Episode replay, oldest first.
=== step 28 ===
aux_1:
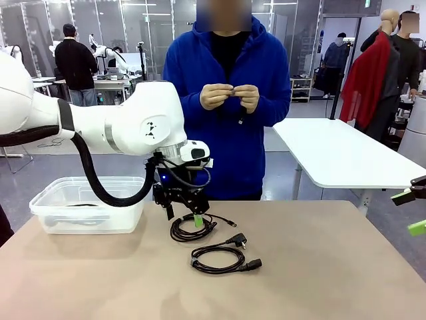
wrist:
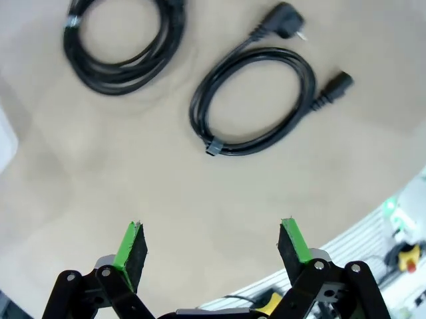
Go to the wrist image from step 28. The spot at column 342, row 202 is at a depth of 33.6 centimeters.
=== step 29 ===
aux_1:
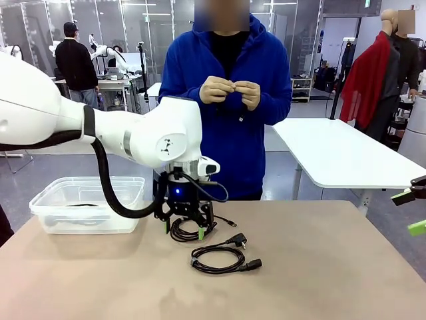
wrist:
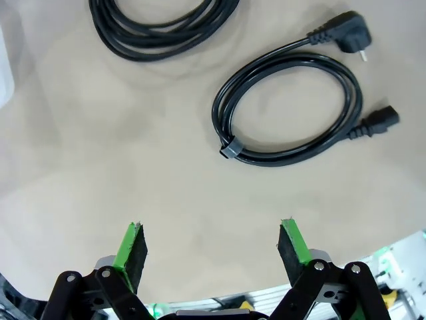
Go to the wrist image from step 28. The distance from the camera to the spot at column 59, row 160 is 26.3 centimeters.
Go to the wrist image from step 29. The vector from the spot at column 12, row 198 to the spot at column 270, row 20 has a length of 40.6 centimeters.
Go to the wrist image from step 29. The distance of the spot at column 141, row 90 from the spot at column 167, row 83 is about 2.6 centimeters.
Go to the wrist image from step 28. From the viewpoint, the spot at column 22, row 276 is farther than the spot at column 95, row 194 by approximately 4.6 centimeters.
